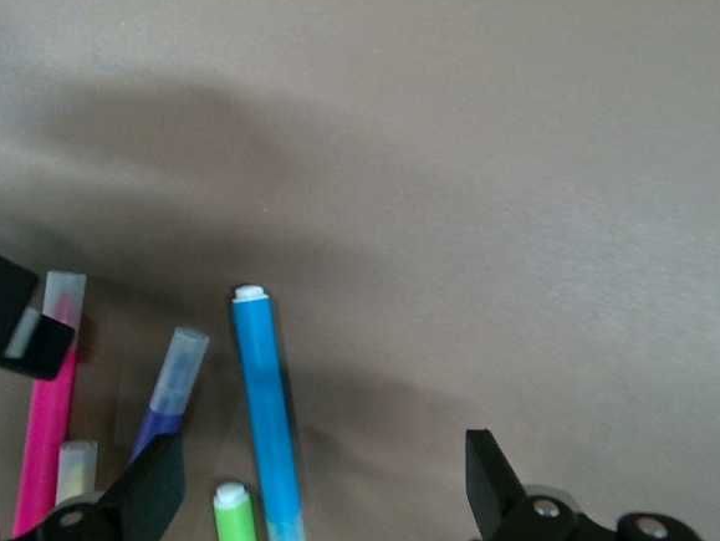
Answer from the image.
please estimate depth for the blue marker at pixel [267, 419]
~199 mm.

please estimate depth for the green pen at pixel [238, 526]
~202 mm.

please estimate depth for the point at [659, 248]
~195 mm.

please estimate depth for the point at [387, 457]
~206 mm.

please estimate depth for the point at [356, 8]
~207 mm.

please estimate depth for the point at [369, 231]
~207 mm.

